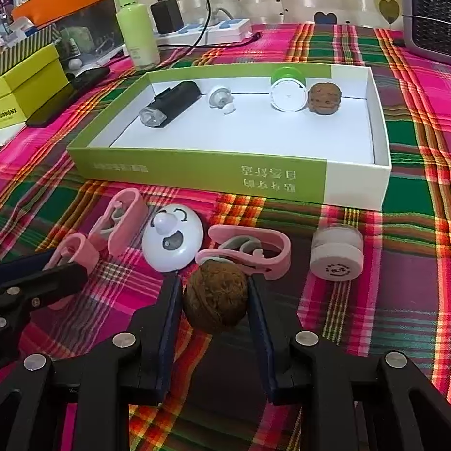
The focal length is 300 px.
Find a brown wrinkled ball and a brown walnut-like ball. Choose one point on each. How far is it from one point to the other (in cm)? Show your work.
Brown wrinkled ball: at (217, 292), depth ≈ 10.7 cm
Brown walnut-like ball: at (324, 96), depth ≈ 22.3 cm
Offset across the image ≈ 15.5 cm
Depth offset = 22.3 − 10.7 = 11.6 cm
Distance = √(offset across the image² + depth offset²) = √(15.5² + 11.6²) = 19.4 cm
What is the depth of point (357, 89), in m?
0.240
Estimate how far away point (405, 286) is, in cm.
12.7
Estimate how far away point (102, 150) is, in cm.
21.0
